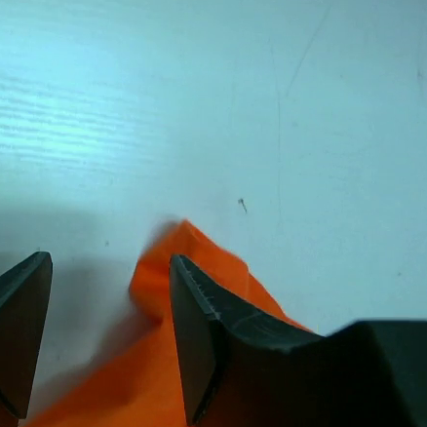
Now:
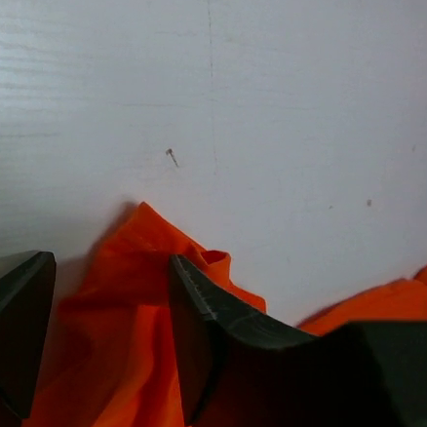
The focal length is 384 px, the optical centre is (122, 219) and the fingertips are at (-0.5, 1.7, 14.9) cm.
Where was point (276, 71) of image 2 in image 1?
[338, 150]
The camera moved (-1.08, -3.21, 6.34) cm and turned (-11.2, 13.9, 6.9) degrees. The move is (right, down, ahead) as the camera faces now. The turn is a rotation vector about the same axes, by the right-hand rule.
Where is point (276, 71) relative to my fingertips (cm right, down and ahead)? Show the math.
In image 1: (338, 150)
Lens distortion: small
With the camera's turn undone = (338, 150) rotated by (11.2, -13.9, -6.9) degrees = (223, 60)
Disparity in x = 223 - 276 = -53 px
Pixels from centre = 223 - 122 = 101 px
Depth = (focal length * move right - pixels from centre * move ahead) / disparity = (384 * (-1.08) - 101 * 6.34) / (-53) = (-414.72 - 640.34) / (-53) = -1055.06 / (-53) = 19.9 cm
Right of the camera = (x - centre x) * depth / focal length = (276 - 122) * 19.9 / 384 = 8.0 cm
Down from the camera = (y - centre y) * depth / focal length = (71 - 219) * 19.9 / 384 = -7.7 cm
Offset = (right, down, depth) - fingertips = (8.0, -7.7, 19.9) - (-0.5, 1.7, 14.9) = (8.5, -9.4, 5.0) cm
If I closed now, would that point be between the fingertips? no
